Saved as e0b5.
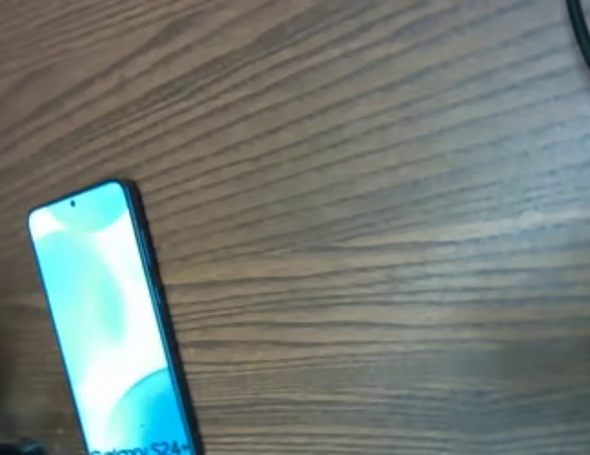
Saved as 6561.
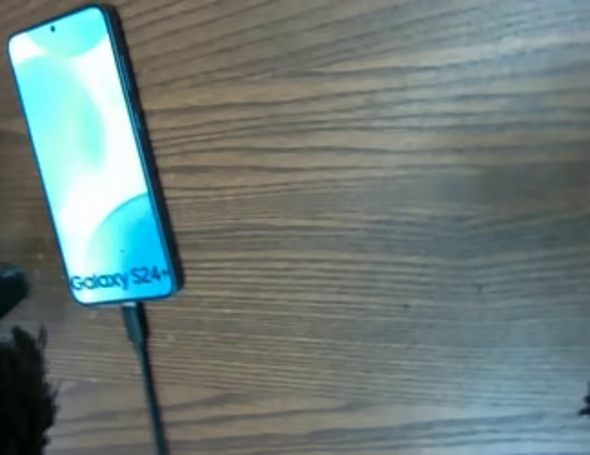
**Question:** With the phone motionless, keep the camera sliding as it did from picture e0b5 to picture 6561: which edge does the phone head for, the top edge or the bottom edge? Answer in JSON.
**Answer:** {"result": "the top edge"}

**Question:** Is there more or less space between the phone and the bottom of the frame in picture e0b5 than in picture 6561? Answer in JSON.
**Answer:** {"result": "less"}

